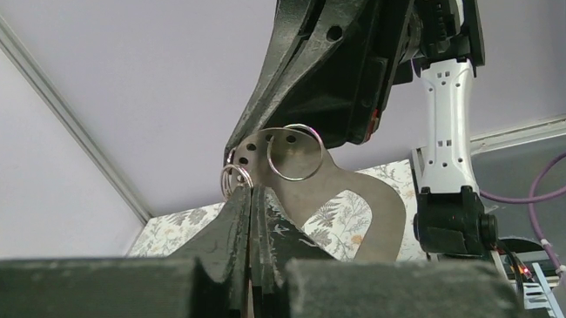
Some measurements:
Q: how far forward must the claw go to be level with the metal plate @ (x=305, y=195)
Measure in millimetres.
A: 8
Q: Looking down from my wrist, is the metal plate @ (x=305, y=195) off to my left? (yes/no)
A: No.
